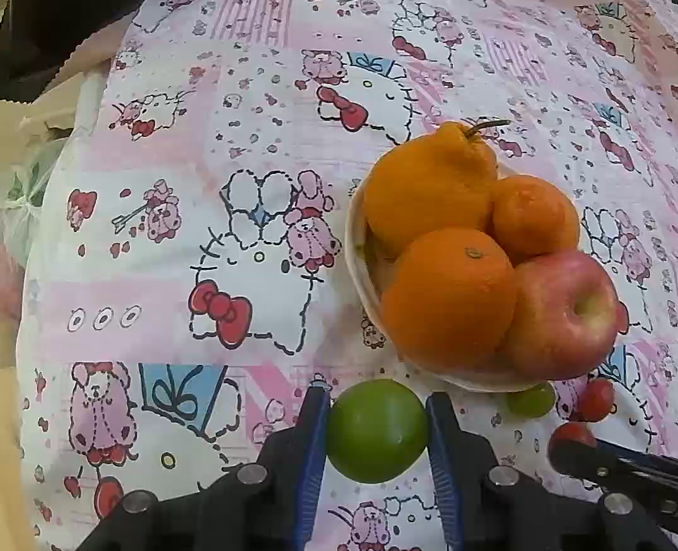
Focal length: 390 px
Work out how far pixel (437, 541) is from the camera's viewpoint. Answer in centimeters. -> 19 cm
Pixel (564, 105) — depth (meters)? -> 0.39 m
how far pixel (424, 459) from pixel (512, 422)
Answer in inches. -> 3 in
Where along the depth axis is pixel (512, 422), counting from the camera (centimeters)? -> 24 cm
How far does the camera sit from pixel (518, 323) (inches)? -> 8 in
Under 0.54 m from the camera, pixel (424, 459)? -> yes
